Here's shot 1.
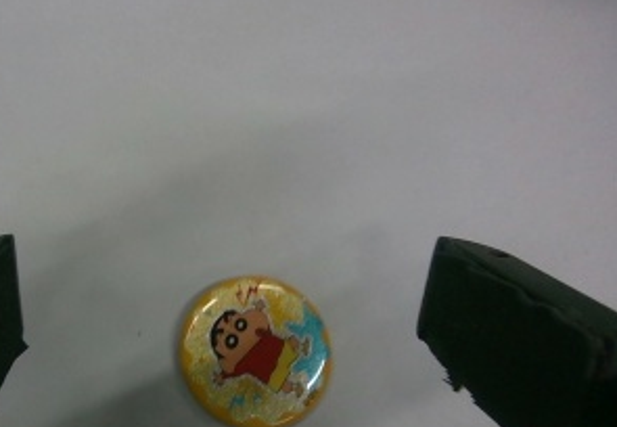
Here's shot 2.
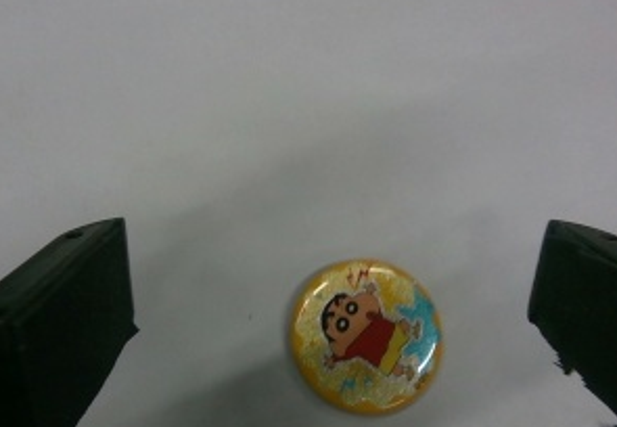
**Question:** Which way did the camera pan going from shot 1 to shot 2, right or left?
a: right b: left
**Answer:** b: left

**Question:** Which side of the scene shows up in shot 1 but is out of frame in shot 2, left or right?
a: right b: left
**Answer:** a: right

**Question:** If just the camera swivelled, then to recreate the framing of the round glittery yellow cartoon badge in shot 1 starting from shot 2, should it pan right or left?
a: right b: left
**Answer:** a: right

